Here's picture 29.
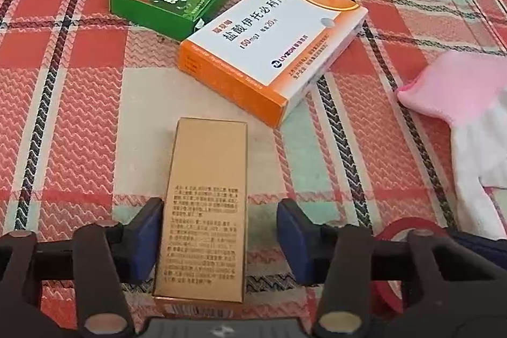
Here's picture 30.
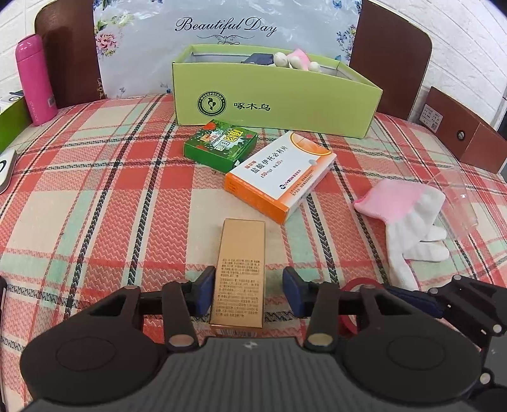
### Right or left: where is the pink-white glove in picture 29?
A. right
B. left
A

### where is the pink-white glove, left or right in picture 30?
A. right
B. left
A

